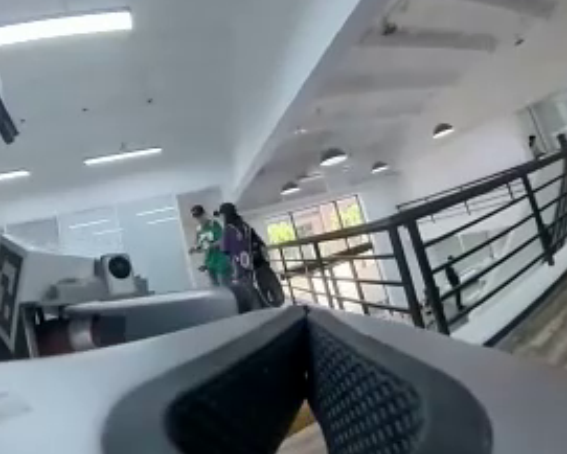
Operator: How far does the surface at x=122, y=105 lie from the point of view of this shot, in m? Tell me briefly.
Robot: 4.36 metres or so.
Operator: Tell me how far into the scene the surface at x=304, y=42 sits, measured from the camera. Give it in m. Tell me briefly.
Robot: Roughly 2.00 metres.
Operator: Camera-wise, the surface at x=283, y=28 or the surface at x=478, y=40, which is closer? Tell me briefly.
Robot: The surface at x=283, y=28.
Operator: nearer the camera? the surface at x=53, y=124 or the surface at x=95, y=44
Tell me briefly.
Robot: The surface at x=95, y=44.
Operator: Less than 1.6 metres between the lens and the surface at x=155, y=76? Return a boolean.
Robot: false
